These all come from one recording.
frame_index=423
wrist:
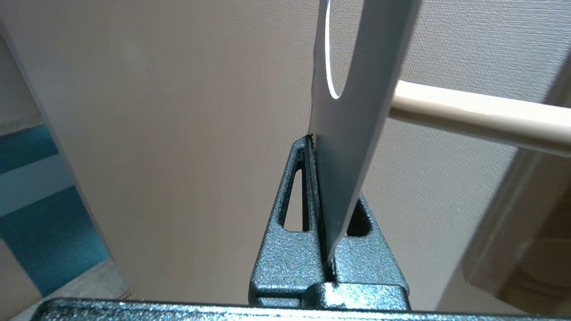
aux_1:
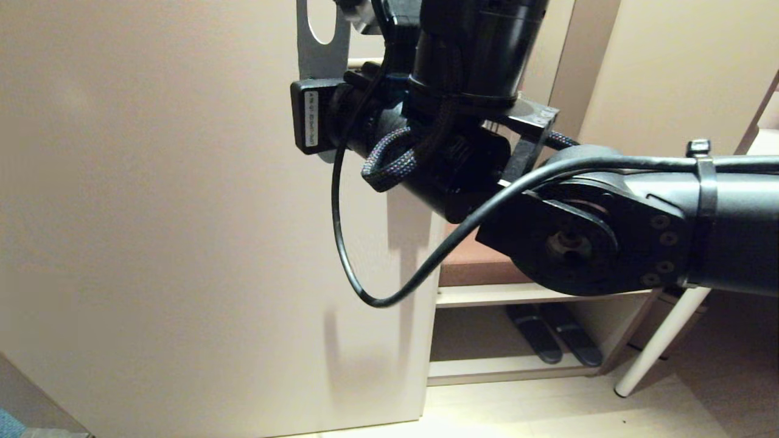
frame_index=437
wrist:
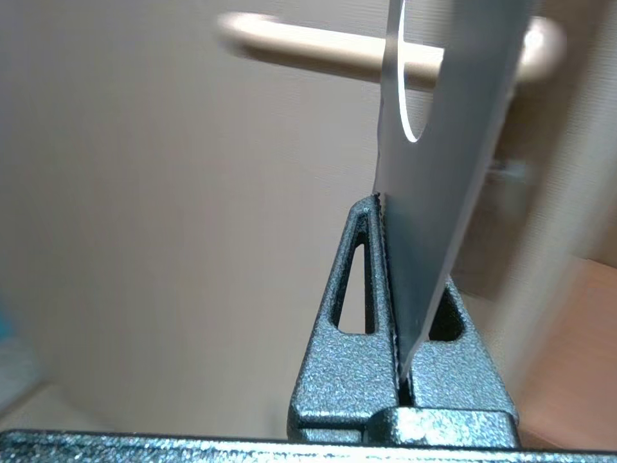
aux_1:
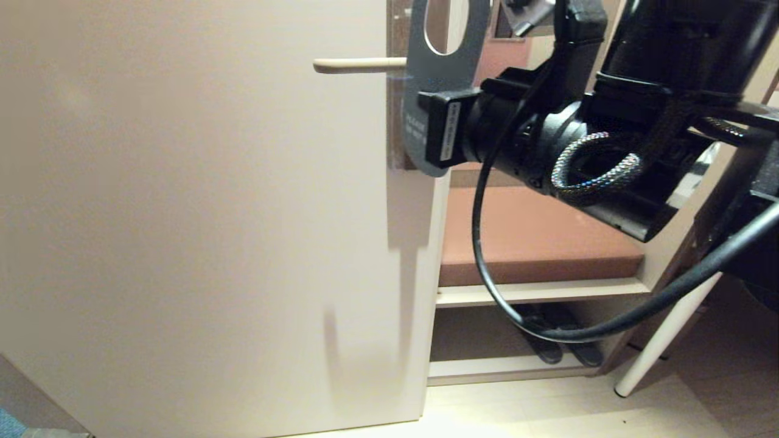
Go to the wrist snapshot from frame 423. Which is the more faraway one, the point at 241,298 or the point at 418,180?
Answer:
The point at 241,298.
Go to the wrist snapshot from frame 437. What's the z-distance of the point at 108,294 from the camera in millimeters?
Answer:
600 millimetres.
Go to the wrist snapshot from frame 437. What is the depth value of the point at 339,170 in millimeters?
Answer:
292 millimetres.
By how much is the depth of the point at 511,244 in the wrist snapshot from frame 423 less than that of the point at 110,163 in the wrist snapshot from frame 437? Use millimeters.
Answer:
247 millimetres.
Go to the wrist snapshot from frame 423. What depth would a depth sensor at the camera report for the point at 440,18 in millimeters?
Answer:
170 millimetres.
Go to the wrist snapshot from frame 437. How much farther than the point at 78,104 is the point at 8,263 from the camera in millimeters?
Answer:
340 millimetres.
